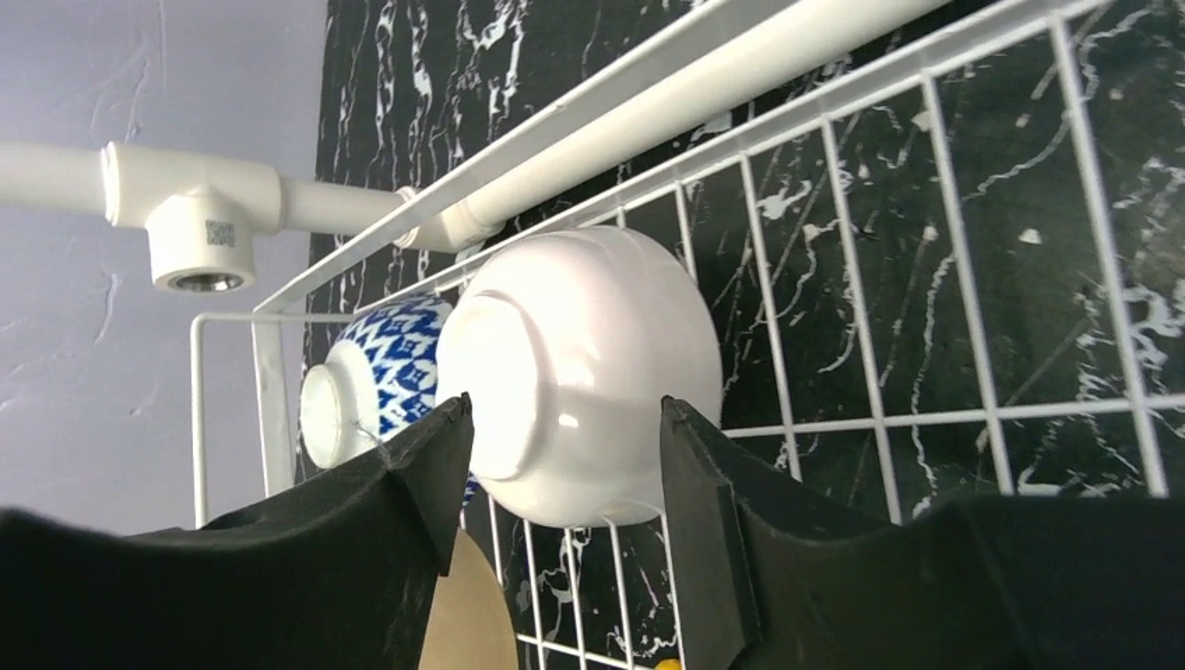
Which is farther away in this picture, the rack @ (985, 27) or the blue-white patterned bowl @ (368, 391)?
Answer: the blue-white patterned bowl
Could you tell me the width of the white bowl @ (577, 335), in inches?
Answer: roughly 3.7 in
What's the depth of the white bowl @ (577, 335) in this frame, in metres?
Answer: roughly 0.176 m
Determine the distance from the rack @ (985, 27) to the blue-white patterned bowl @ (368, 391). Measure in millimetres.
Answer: roughly 250 mm
